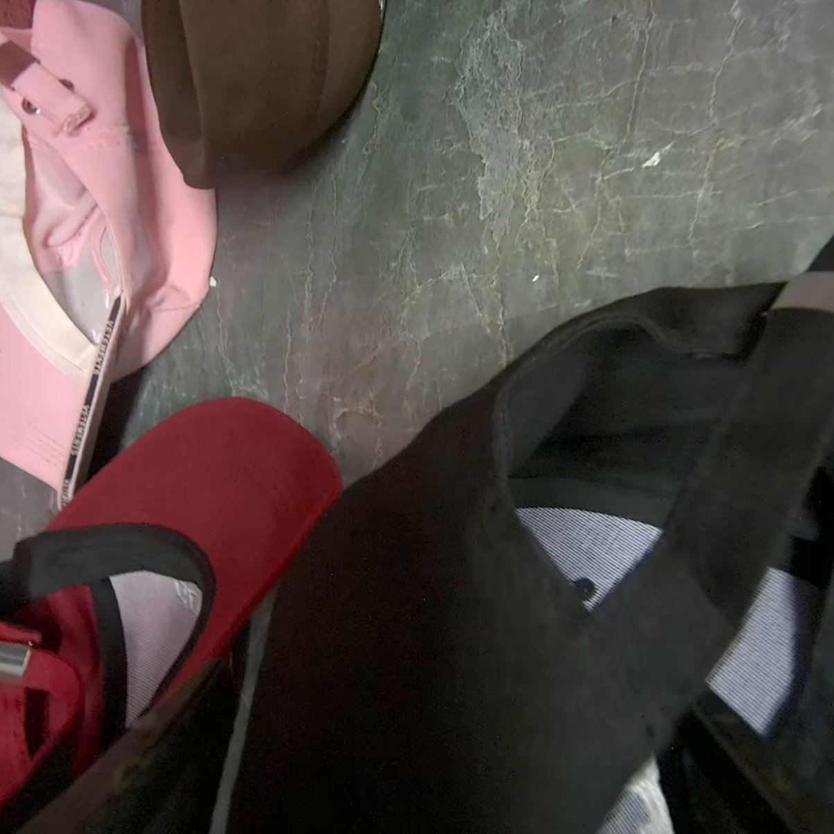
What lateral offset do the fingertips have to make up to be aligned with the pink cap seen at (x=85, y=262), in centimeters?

It's 25 centimeters left.

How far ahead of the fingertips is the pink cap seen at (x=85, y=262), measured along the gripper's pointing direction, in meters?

About 0.28 meters, forward only.

